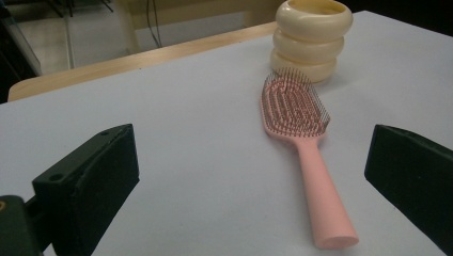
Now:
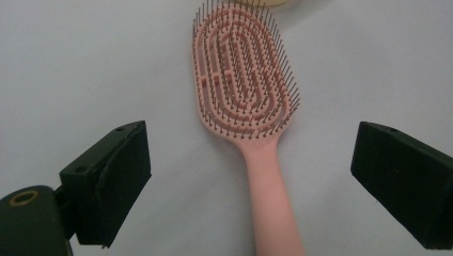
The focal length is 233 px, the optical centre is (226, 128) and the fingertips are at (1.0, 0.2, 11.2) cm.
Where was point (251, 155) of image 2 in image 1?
[300, 144]
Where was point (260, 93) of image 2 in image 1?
[303, 119]
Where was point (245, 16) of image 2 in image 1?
[294, 84]
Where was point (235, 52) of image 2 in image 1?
[288, 100]
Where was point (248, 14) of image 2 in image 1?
[296, 83]
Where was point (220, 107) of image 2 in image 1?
[279, 123]
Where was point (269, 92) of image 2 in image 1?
[309, 119]
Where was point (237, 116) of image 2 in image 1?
[290, 128]
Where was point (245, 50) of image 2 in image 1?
[294, 99]
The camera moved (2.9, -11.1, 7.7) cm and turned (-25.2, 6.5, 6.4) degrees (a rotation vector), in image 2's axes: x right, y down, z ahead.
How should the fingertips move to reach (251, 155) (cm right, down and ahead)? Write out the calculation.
Same point in image 1: (300, 144)
Lens distortion: small
With the camera's turn undone = (300, 144) rotated by (25.2, -6.5, -6.4) degrees = (271, 31)
Parallax in y = 31 - 155 = -124 px
Pixels from centre = 31 - 128 = -97 px
Depth = (focal length × move down - pixels from centre × move ahead) / parallax = (233 × (-11.1) - (-97) × 7.7) / (-124) = (-2586.3 - (-746.9)) / (-124) = -1839.4 / (-124) = 14.8 cm
Right of the camera = (x - centre x) × depth / focal length = (251 - 226) × 14.8 / 233 = 1.6 cm
Down from the camera = (y - centre y) × depth / focal length = (155 - 128) × 14.8 / 233 = 1.7 cm
From the fingertips = (right, down, depth) - fingertips = (1.6, 1.7, 14.8) - (1.0, 0.2, 11.2) = (0.6, 1.5, 3.6) cm
Is that point where the fingertips would close? no
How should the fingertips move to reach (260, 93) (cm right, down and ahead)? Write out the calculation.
Same point in image 1: (303, 119)
Lens distortion: small
With the camera's turn undone = (303, 119) rotated by (25.2, -6.5, -6.4) degrees = (275, 1)
Parallax in y = 1 - 93 = -92 px
Pixels from centre = 1 - 128 = -127 px
Depth = (focal length × move down - pixels from centre × move ahead) / parallax = (233 × (-11.1) - (-127) × 7.7) / (-92) = (-2586.3 - (-977.9)) / (-92) = -1608.4 / (-92) = 17.5 cm
Right of the camera = (x - centre x) × depth / focal length = (260 - 226) × 17.5 / 233 = 2.6 cm
Down from the camera = (y - centre y) × depth / focal length = (93 - 128) × 17.5 / 233 = -2.6 cm
From the fingertips = (right, down, depth) - fingertips = (2.6, -2.6, 17.5) - (1.0, 0.2, 11.2) = (1.6, -2.8, 6.3) cm
Is that point where the fingertips would close? no
